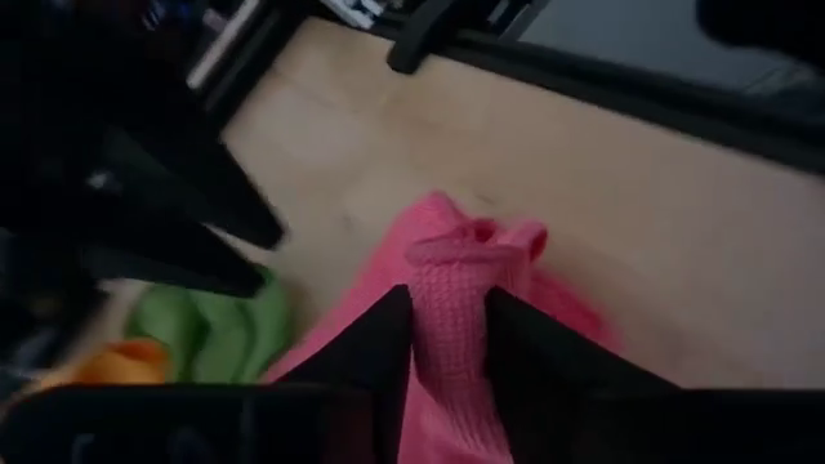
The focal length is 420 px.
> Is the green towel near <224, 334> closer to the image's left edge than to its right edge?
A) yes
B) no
A
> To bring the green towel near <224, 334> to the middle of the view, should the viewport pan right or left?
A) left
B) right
A
